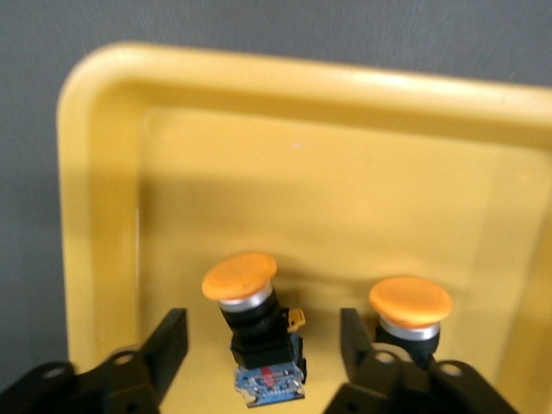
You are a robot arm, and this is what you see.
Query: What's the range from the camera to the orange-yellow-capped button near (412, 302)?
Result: about 0.160 metres
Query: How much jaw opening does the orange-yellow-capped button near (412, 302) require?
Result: about 0.038 metres
